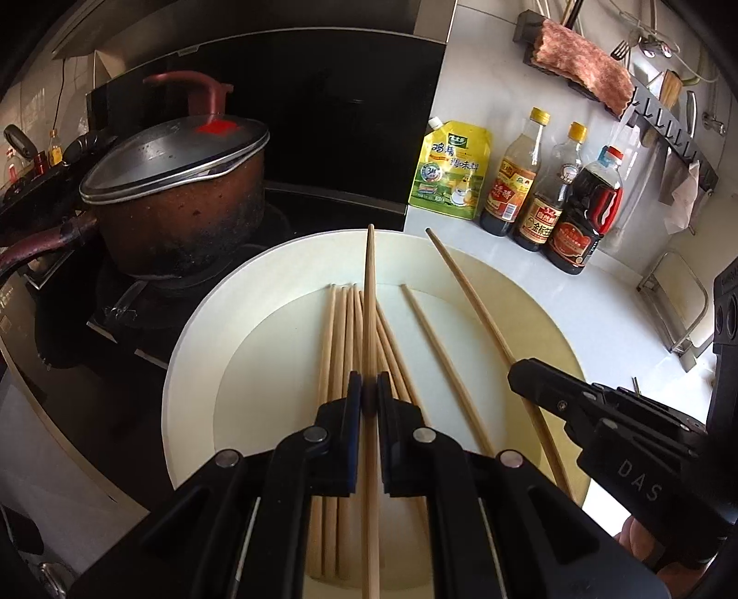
how far away is the yellow seasoning pouch near x=449, y=170 from the camera in this shot
Round it. Answer: about 0.44 m
Which of these is closer to the viewer: the spot at x=165, y=433 or the metal lid near x=165, y=157? Answer: the spot at x=165, y=433
How far is the wide white bowl near x=207, y=322 from where the picture was taken? Round it. Answer: about 0.17 m
What's the camera-distance offset of the spot at x=494, y=398 beyond the spot at x=248, y=405? Round it. Answer: about 0.03 m
depth from camera for the spot at x=486, y=143
Round it. Answer: about 0.41 m
In this image, is the spot at x=520, y=92 over 0.2 m away from the camera? Write 1 for yes and 0 for no. Answer: 1
